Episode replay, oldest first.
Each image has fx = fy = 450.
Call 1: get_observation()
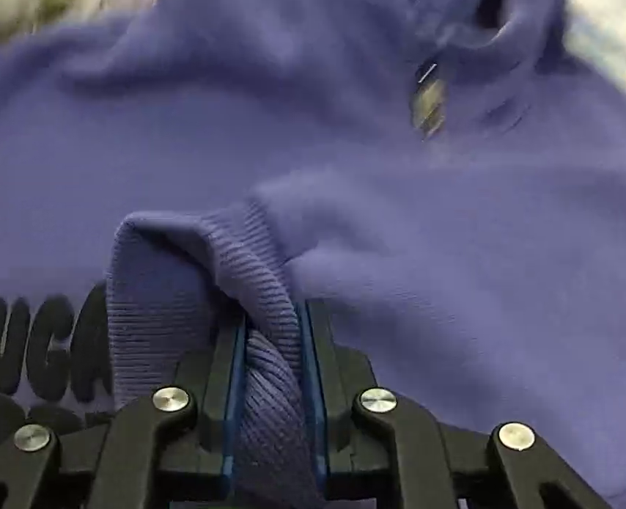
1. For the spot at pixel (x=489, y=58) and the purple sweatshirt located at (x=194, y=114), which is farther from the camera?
spot at pixel (x=489, y=58)
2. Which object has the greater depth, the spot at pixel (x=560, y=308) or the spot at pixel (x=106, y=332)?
spot at pixel (x=560, y=308)
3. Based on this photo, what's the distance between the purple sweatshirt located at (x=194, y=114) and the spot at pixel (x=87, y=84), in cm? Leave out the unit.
4.1
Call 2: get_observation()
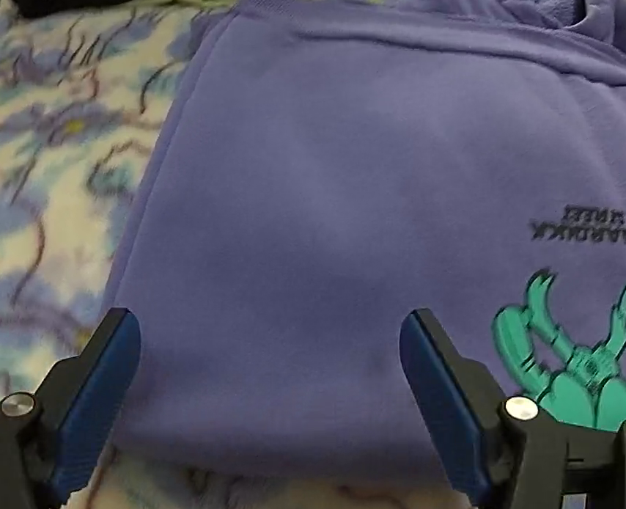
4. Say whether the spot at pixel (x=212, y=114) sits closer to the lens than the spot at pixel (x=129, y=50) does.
yep
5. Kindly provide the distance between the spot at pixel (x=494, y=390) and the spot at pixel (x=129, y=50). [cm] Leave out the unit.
29.8
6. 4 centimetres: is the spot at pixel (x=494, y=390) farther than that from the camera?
yep
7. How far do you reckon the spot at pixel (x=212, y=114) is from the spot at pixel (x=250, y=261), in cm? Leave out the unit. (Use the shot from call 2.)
7.3
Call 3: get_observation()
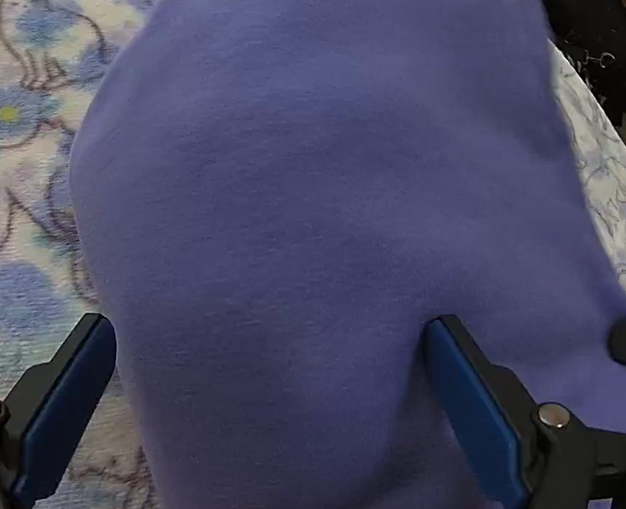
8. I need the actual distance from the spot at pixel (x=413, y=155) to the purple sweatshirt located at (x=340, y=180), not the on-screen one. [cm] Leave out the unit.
2.7
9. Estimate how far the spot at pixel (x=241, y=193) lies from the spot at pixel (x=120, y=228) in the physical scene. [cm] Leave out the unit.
4.2
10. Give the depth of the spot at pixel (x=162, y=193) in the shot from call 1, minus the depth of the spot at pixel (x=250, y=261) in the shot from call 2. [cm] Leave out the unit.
-3.5
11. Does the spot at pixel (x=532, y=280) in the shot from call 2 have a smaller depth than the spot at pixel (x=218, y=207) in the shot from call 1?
nope
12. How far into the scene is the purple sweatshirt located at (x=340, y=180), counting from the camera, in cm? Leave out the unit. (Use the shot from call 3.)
12.8
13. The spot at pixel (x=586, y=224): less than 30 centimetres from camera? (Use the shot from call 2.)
yep
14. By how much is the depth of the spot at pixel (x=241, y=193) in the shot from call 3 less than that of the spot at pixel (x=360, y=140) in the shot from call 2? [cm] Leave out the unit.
7.2
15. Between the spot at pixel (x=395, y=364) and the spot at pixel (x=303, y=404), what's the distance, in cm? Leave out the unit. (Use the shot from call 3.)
2.7
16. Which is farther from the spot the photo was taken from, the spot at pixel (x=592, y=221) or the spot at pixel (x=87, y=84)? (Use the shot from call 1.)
spot at pixel (x=592, y=221)
